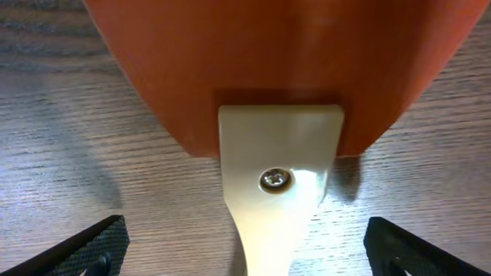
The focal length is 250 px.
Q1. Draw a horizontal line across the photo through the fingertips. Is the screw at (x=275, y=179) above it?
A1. yes

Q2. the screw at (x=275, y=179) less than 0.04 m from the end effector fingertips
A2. yes

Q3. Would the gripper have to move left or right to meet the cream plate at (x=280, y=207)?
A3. right

